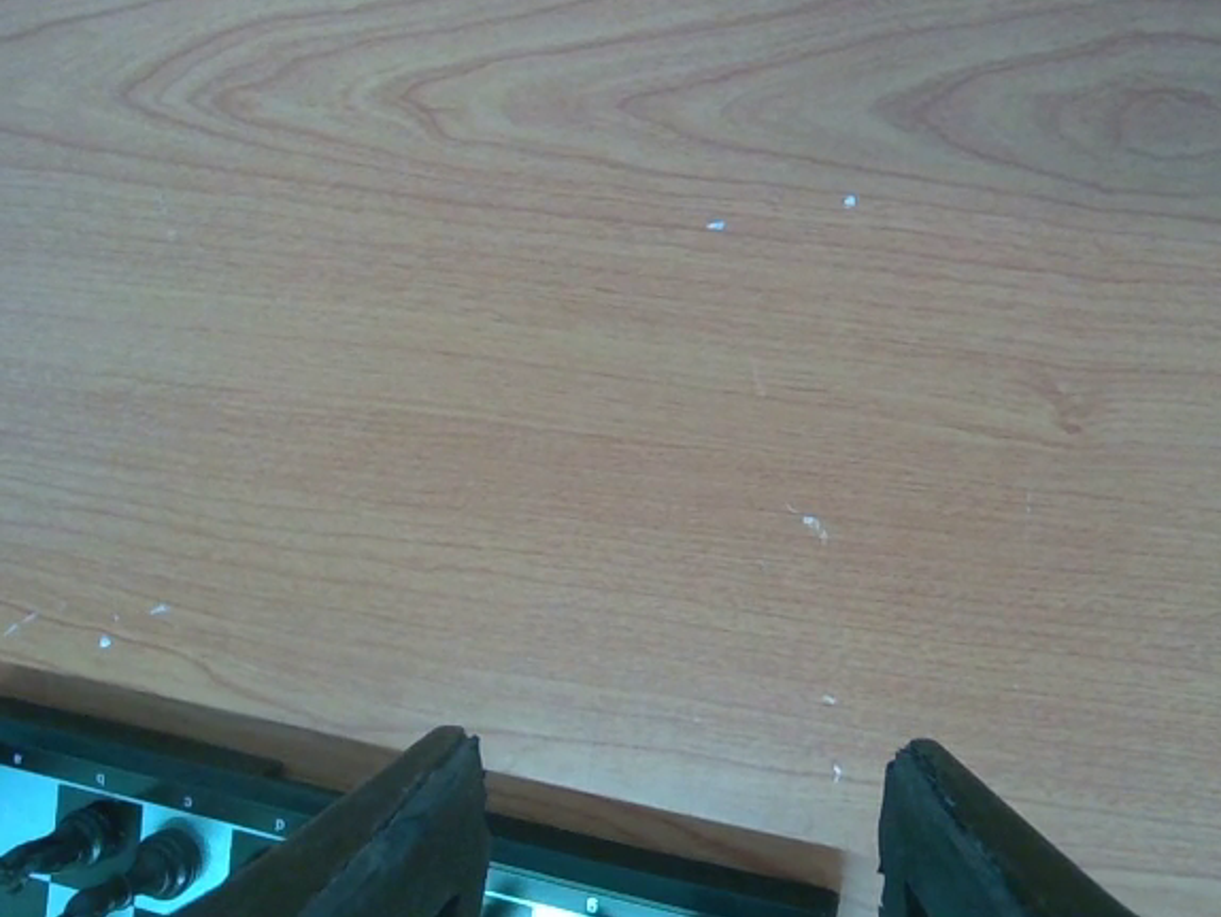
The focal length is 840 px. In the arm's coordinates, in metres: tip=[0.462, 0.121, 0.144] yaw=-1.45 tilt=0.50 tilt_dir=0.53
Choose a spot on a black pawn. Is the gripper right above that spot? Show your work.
Black pawn: pixel (166, 860)
Going straight down, the gripper lands at: (795, 616)
Gap right in the picture ≈ -0.176 m
Gap up in the picture ≈ -0.075 m
Picture right, in the arm's axes = (cos(yaw), sin(yaw)) = (cos(-1.45), sin(-1.45)) = (0.121, -0.993)
Picture up, in the arm's axes = (-sin(yaw), cos(yaw)) = (0.993, 0.121)
Move = gap right * picture right + gap up * picture up = -0.176 * (0.121, -0.993) + (-0.075) * (0.993, 0.121) = (-0.096, 0.166) m
Target = tip + move = (0.462, 0.121) + (-0.096, 0.166) = (0.366, 0.287) m
Distance to move = sqrt((-0.096)^2 + 0.166^2) = 0.192 m
Lined up (within 0.02 m)? 0.192 >= 0.02, so no
